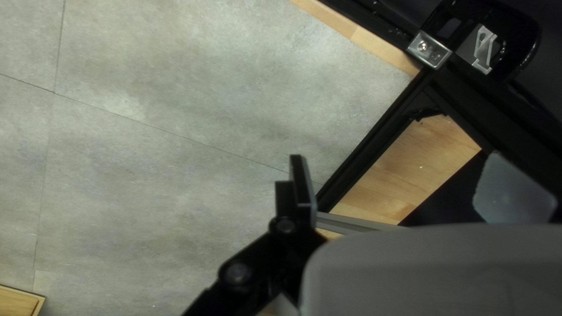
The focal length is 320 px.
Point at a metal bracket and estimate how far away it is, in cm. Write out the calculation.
Location: (426, 48)
Edges: (413, 39), (444, 61)
Span in pixels = √((444 − 413)² + (61 − 39)²) = 38 px
Actual span ≈ 3.5 cm
Distance from the camera = focal length × actual span ÷ span in pixels = 320 × 3.5 ÷ 38 = 29.5 cm
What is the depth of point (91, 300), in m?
0.53
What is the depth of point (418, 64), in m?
0.31
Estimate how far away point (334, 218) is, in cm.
37.0
